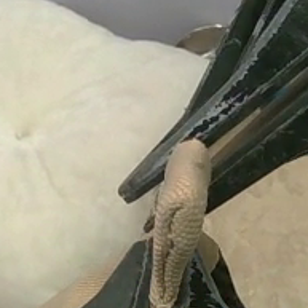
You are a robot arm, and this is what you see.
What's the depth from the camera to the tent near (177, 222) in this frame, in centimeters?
That's 10.2 cm.
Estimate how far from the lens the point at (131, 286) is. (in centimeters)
Somewhere near 11.4 cm.
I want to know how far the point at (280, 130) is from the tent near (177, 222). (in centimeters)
Around 4.7 cm.
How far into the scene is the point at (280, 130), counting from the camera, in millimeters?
Approximately 139 mm.
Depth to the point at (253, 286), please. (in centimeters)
58.1 cm or so.
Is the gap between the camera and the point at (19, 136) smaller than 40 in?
Yes.
